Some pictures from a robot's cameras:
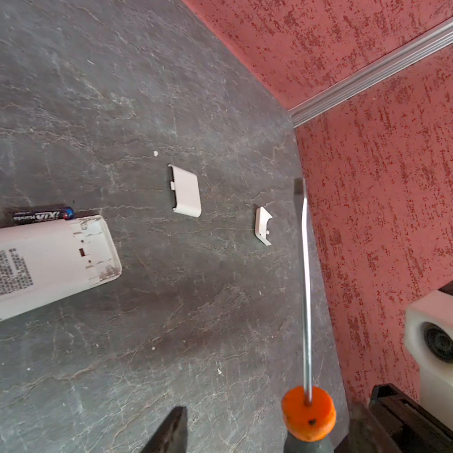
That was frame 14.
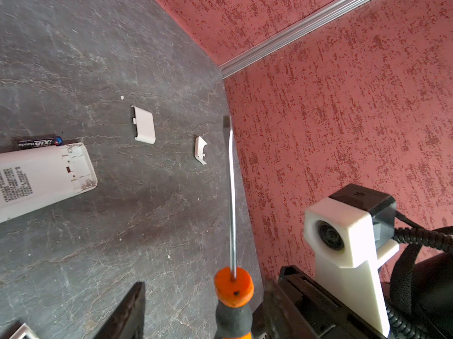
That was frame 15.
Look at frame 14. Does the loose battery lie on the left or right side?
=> left
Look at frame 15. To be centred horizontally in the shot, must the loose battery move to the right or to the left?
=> right
